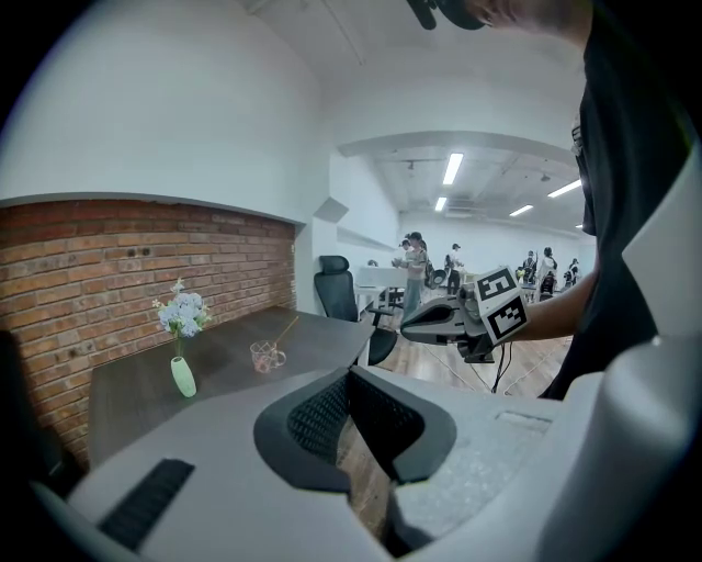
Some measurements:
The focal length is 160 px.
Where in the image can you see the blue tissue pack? I don't see the blue tissue pack anywhere in the frame.
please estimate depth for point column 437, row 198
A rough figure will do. It's roughly 15 feet from the lens.
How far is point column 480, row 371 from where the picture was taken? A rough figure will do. It's 5 feet away.
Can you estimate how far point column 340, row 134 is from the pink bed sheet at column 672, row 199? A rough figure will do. This photo doesn't show any pink bed sheet.
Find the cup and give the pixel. column 264, row 355
